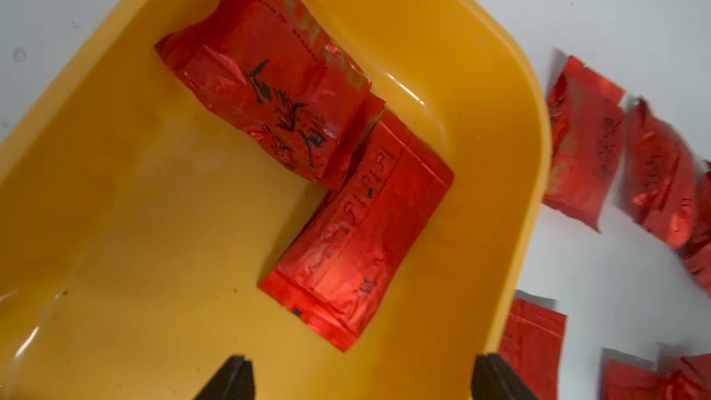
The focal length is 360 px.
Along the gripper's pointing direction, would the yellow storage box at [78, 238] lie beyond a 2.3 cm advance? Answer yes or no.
Yes
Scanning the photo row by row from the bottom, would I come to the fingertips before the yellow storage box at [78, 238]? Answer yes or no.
Yes
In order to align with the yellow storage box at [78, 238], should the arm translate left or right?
Left
